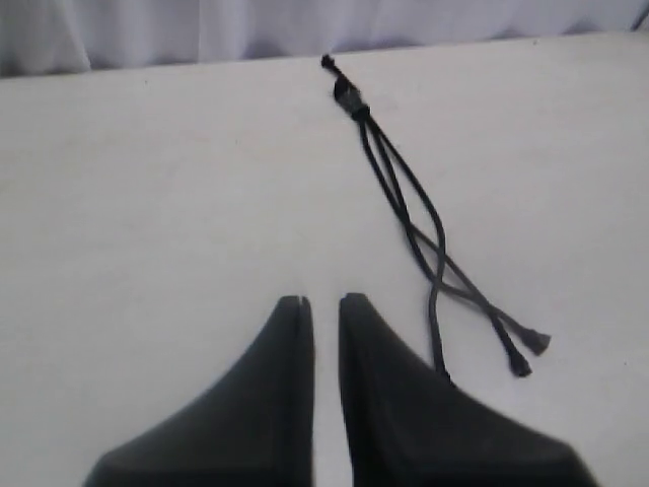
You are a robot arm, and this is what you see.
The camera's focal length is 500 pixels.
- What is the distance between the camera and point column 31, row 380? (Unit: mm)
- ~376 millimeters.
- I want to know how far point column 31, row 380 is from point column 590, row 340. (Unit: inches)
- ~19.1 inches.
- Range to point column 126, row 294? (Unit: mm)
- ~432 millimeters.
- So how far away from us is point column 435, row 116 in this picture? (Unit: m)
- ~0.655 meters.
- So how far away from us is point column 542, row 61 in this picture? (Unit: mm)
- ~787 millimeters.
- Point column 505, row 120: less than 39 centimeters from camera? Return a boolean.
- False
